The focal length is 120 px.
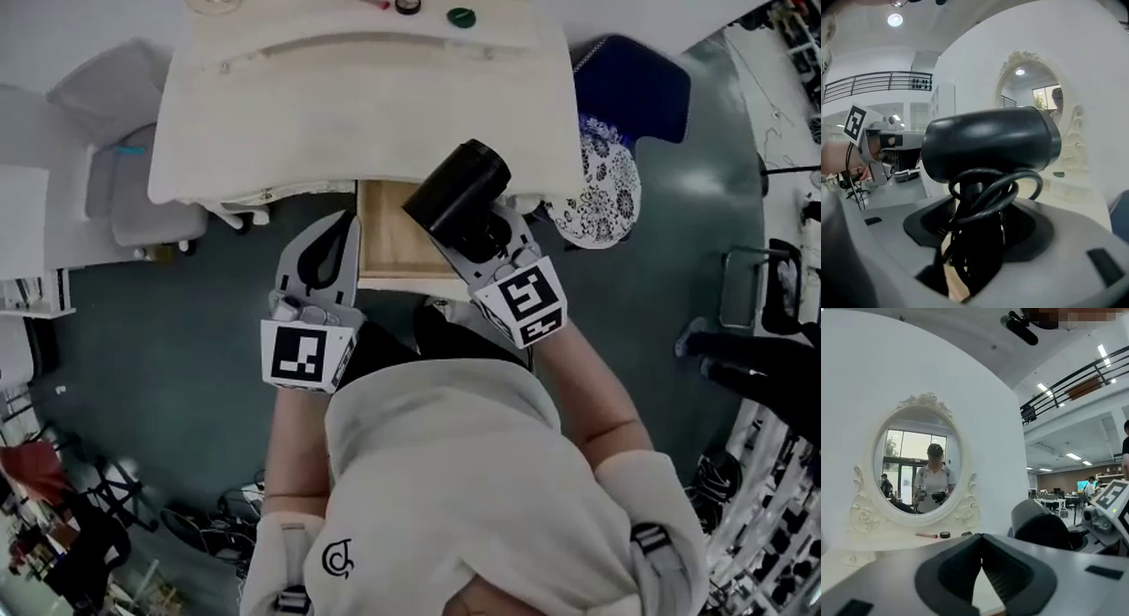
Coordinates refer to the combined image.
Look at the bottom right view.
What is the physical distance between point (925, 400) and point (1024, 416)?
11.574ft

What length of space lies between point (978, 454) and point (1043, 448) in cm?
369.9

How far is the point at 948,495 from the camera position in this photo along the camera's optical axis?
58.0 centimetres

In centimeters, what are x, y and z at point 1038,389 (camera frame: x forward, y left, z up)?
(390.8, -242.3, 290.6)

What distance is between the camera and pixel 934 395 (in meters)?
0.620

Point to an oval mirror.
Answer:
(920, 460)

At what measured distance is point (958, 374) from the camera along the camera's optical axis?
0.760 m

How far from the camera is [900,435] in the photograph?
1.807 ft

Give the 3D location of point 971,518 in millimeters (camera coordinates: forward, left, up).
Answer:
(579, 22, -302)

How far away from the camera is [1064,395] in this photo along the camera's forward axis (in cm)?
225.3

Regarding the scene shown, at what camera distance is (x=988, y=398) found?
85.9 centimetres

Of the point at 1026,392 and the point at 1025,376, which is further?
the point at 1026,392

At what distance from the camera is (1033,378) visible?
359.7cm

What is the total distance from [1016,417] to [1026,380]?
414.0cm

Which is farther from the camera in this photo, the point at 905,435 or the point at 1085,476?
the point at 1085,476

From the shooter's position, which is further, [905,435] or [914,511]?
[905,435]

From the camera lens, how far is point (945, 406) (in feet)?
2.099
